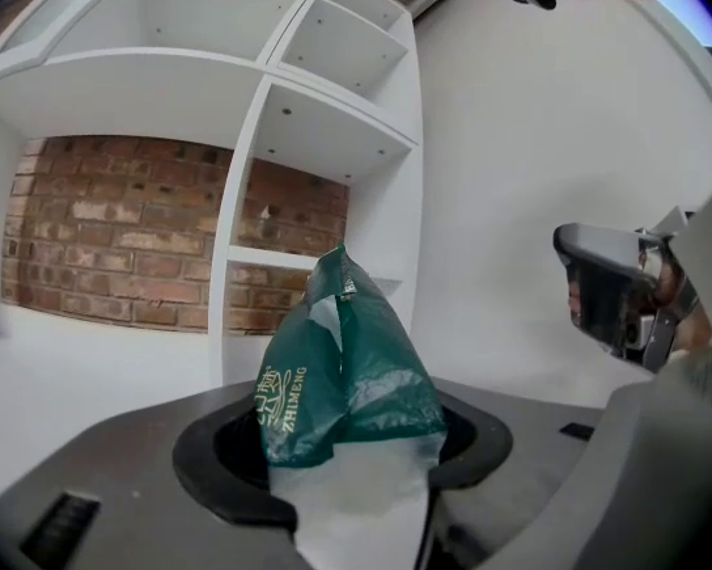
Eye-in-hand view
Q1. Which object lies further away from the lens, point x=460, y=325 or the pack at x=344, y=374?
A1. point x=460, y=325

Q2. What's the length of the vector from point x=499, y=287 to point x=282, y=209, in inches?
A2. approximately 25.3 in

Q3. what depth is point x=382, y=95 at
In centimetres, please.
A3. approximately 39.4 cm

